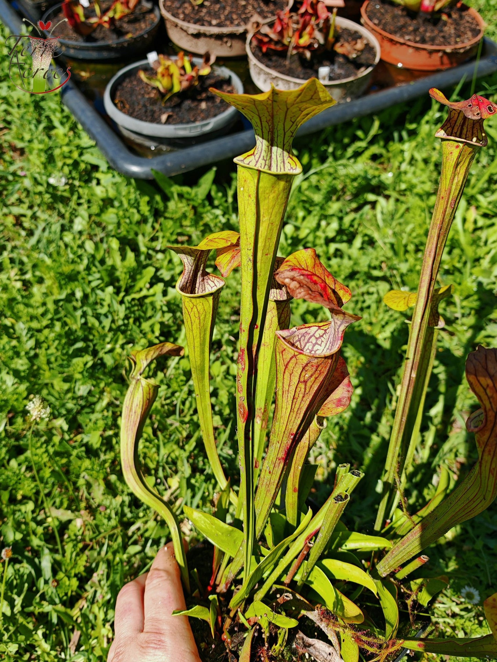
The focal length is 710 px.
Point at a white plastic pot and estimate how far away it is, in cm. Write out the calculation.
Location: (168, 129)
Endpoints: (106, 112), (237, 112)
Size in pixels = 237 - 106 = 131 px
Physical size: about 16.5 cm
Depth = focal length * physical size / size in pixels = 710 * 16.5 / 131 = 89.4 cm
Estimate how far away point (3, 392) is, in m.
0.685
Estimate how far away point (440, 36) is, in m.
1.057
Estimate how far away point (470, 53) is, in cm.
106.0
